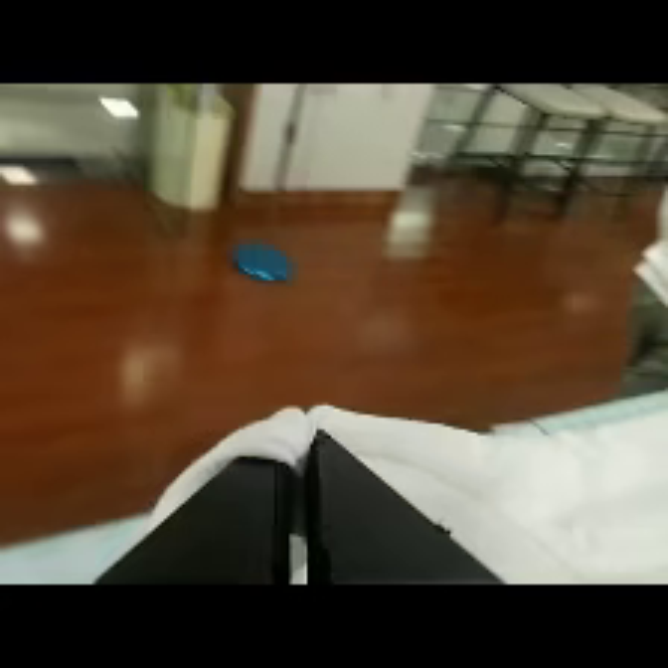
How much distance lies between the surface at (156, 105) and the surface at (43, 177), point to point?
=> roughly 1.0 feet
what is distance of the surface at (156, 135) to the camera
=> 5.4 feet from the camera.
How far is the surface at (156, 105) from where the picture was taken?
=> Estimated at 5.2 feet.
